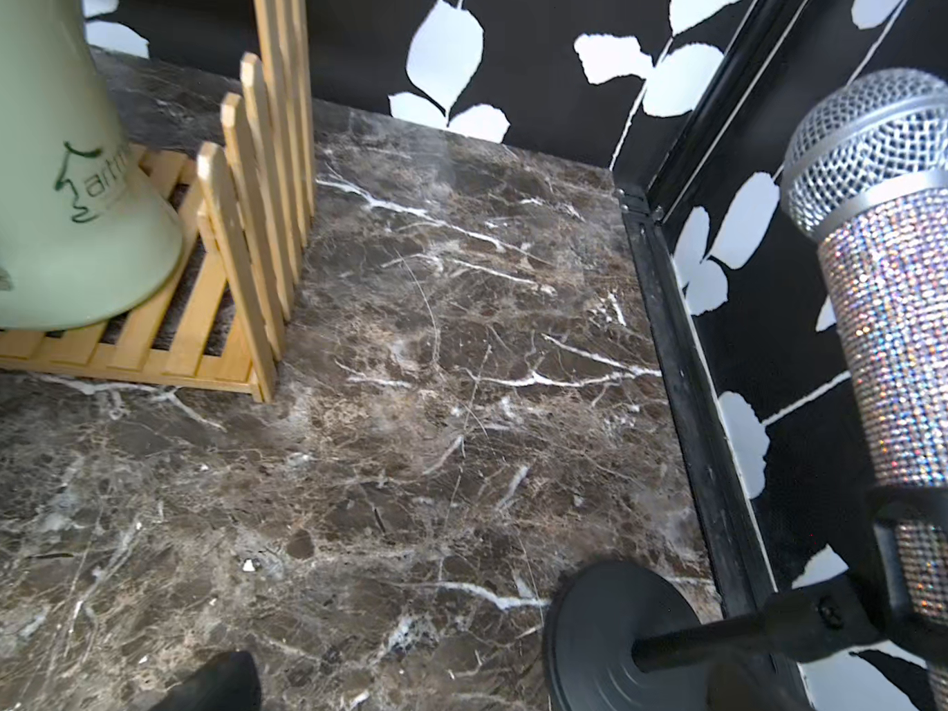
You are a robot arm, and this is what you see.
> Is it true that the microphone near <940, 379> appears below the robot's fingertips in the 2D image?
No
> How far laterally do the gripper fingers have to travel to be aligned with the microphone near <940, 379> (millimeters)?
Right 131 millimeters
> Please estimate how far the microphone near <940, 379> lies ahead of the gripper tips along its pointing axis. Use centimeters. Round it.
About 6 centimeters
